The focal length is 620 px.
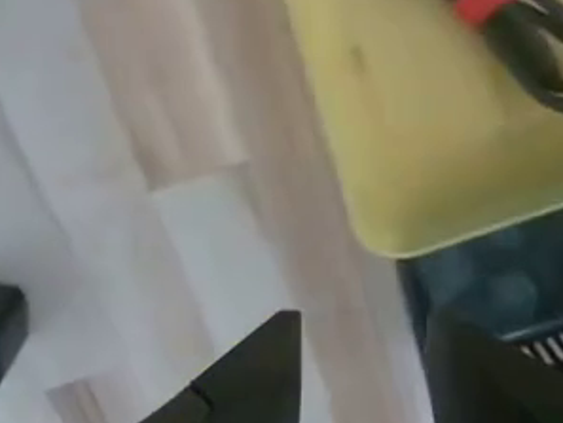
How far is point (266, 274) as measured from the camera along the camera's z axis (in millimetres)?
290

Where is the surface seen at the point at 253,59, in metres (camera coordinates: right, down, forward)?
(-0.011, -0.062, 0.255)

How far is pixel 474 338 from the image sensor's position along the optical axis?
9.0cm

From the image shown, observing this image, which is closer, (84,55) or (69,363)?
(84,55)

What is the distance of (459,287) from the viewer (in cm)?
29.7

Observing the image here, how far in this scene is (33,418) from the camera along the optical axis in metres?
0.310

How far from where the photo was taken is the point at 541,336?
11.98 inches

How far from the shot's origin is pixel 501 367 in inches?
3.13

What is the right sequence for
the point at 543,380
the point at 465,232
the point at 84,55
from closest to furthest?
the point at 543,380, the point at 465,232, the point at 84,55

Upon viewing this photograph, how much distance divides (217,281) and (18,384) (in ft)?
0.366

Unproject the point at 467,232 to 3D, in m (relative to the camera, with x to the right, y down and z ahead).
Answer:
(0.066, 0.008, 0.216)

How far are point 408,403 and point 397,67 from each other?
17.6cm

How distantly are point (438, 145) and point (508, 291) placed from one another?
8.5cm

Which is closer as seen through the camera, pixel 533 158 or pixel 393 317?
pixel 533 158

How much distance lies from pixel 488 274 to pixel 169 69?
176 millimetres

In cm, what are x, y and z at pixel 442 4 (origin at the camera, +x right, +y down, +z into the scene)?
(6.6, -8.5, 25.2)

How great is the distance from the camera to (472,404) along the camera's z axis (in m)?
0.082

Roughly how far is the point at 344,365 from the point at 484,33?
0.563 feet

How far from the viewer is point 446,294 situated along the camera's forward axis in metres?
0.297

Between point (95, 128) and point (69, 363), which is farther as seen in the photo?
point (69, 363)

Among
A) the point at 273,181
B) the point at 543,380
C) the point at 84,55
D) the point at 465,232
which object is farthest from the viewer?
the point at 273,181

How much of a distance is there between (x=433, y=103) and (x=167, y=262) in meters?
0.139

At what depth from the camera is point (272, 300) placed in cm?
29.5
